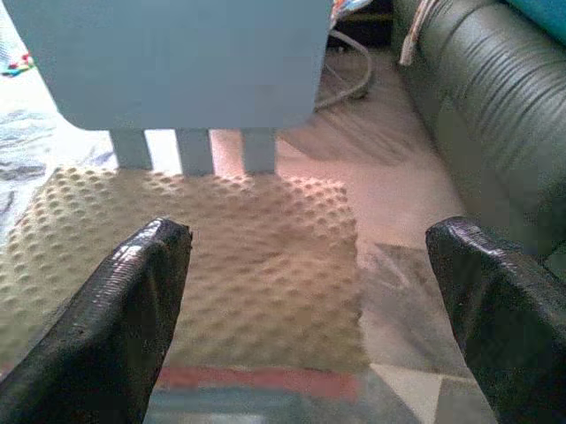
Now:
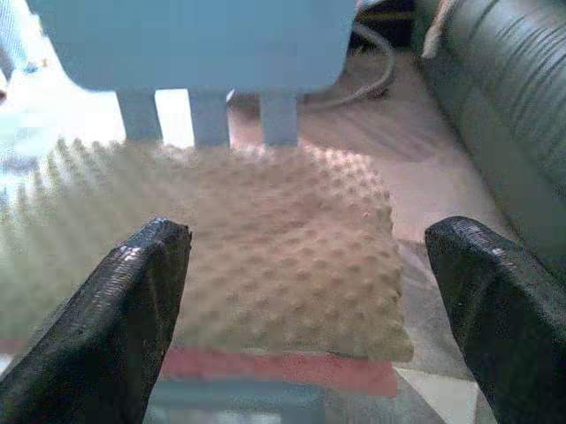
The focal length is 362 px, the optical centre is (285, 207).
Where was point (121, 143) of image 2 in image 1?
[114, 172]
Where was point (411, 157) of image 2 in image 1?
[389, 161]
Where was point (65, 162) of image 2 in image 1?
[62, 192]
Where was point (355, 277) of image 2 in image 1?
[322, 304]
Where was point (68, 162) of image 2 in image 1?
[65, 191]
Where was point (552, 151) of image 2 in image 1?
[508, 168]
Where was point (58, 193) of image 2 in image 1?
[59, 223]
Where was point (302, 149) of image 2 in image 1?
[279, 179]
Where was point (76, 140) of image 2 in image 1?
[71, 168]
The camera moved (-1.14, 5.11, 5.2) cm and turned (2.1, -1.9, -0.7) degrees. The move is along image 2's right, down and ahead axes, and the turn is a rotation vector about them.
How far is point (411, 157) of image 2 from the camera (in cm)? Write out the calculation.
Match in image 1: (389, 161)
Lens distortion: small
With the camera's turn undone = (389, 161) rotated by (-2.1, 1.9, 0.7) degrees = (402, 175)
Disparity in y = 175 - 157 = 18 px
Pixels from centre = 175 - 207 = -32 px
Depth = (focal length · move down - pixels from centre · move ahead) / disparity = (362 · 5.11 - (-32) · 5.2) / 18 = (1849.82 - (-166.4)) / 18 = 2016.22 / 18 = 112.0 cm
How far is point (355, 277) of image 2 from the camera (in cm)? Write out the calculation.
Match in image 1: (322, 304)
Lens distortion: small
With the camera's turn undone = (322, 304) rotated by (-2.1, 1.9, 0.7) degrees = (333, 319)
Disparity in y = 319 - 277 = 42 px
Pixels from centre = 319 - 207 = 112 px
Depth = (focal length · move down - pixels from centre · move ahead) / disparity = (362 · 5.11 - 112 · 5.2) / 42 = (1849.82 - 582.4) / 42 = 1267.42 / 42 = 30.2 cm
